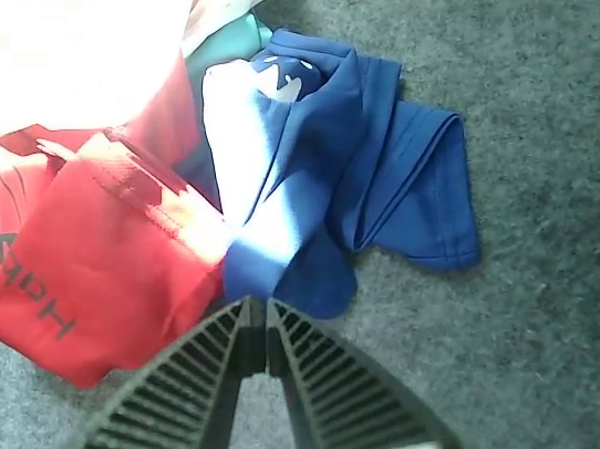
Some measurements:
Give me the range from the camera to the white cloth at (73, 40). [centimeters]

The depth is 20.3 cm.

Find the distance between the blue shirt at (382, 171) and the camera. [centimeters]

It's about 27.6 cm away.

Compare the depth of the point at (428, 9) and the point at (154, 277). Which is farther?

The point at (428, 9) is the more distant one.

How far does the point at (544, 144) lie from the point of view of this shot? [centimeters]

That's 28.1 cm.

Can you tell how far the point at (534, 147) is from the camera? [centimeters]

28.2 cm or so.

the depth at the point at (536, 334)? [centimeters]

Close to 27.1 cm.

